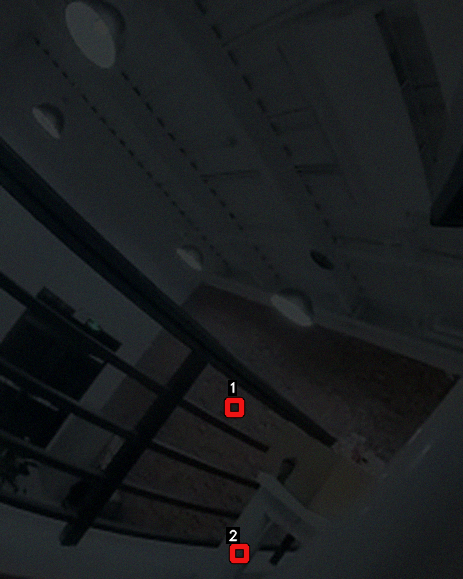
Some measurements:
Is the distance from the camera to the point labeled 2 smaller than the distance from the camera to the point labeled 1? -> Yes.
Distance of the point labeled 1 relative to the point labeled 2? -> 15.7 ft.
